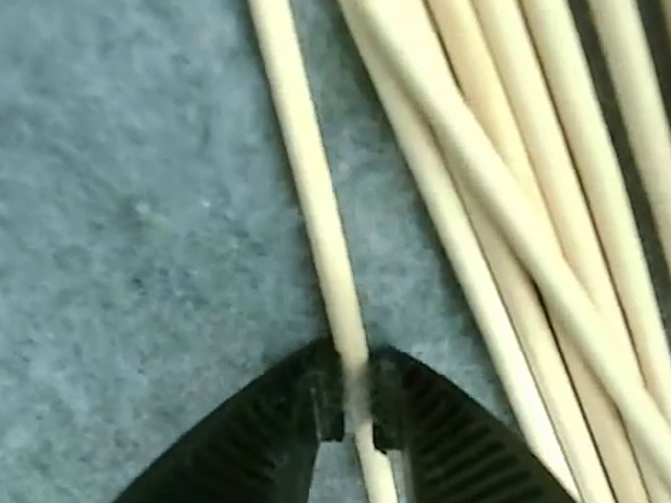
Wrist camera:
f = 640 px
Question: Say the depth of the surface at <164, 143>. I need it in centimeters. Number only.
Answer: 10.3

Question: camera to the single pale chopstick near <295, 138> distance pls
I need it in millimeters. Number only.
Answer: 99

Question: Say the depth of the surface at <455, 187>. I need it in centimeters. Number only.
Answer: 10.0

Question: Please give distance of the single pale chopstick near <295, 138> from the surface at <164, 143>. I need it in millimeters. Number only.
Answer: 21

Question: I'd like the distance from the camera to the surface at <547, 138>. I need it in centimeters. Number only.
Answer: 9.5

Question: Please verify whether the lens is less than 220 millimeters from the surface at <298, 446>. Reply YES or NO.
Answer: YES.

